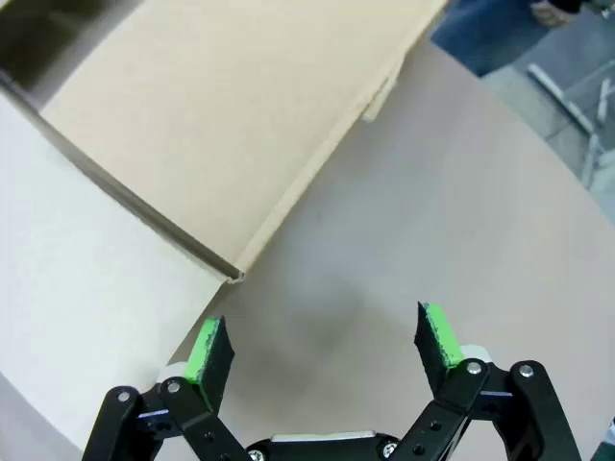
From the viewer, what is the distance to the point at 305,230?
0.244 m

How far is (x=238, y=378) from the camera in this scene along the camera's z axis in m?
0.233

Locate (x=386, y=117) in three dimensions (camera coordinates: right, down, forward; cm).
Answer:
(6.6, -9.6, 25.6)

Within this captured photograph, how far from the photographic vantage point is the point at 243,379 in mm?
232

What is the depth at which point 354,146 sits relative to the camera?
253 millimetres

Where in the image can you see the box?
[221,126]

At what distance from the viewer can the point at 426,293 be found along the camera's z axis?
236 mm

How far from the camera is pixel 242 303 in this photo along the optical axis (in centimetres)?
24.0

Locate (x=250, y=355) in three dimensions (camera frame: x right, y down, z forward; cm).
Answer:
(-3.6, 8.0, 23.5)

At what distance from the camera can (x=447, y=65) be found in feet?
0.860

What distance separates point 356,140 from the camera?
0.254 meters
